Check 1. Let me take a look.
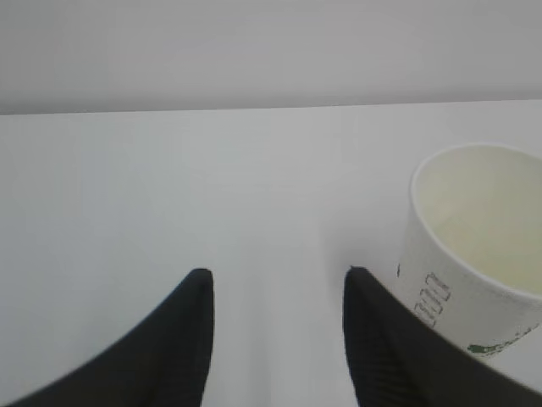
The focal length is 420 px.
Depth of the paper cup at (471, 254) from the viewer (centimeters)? Around 25.0 centimeters.
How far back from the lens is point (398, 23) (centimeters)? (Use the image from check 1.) 40.5 centimeters or so.
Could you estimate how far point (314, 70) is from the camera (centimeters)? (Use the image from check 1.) Looks like 43.4 centimeters.
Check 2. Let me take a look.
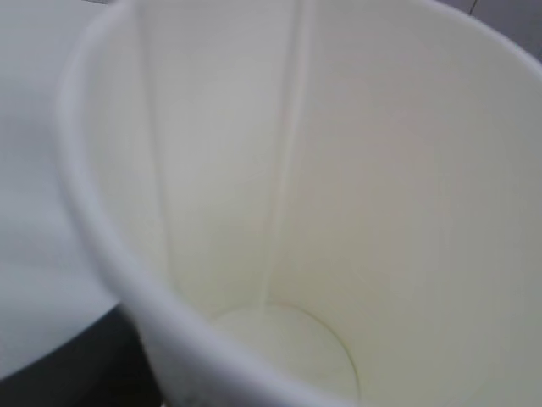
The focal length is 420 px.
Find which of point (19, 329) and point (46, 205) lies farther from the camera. Point (46, 205) sits farther back.
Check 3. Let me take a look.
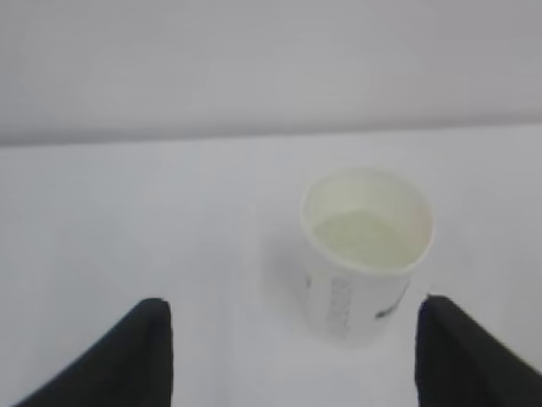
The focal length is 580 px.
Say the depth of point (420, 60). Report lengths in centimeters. 56.2 centimeters from the camera.
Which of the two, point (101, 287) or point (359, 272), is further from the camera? Point (101, 287).
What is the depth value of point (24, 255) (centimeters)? 44.9 centimeters or so.
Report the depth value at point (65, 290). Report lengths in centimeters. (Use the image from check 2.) Maybe 21.0 centimeters.
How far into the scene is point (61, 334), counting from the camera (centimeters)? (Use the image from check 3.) Somewhere near 40.5 centimeters.
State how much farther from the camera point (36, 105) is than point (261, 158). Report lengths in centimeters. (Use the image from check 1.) Point (36, 105) is 6.0 centimeters farther back.
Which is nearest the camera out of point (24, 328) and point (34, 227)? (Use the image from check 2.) I'd say point (24, 328).
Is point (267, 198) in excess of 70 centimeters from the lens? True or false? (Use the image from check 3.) false
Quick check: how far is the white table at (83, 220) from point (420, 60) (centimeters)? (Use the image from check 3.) My estimate is 34.4 centimeters.
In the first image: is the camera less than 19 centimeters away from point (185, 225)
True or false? false
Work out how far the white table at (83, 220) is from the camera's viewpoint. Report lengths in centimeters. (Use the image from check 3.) Roughly 47.4 centimeters from the viewpoint.
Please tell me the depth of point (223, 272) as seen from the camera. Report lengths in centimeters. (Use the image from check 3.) Depth: 44.1 centimeters.
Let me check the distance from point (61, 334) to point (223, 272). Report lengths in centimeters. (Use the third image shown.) About 11.9 centimeters, straight-line.
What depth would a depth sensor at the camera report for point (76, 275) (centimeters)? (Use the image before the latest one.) The camera is 21.7 centimeters from point (76, 275).
